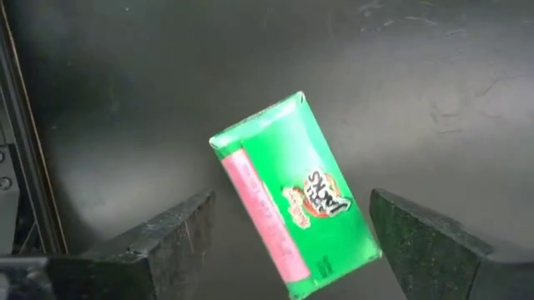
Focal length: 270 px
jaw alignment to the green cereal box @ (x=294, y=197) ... Left by 1 millimeter / up by 3 millimeters
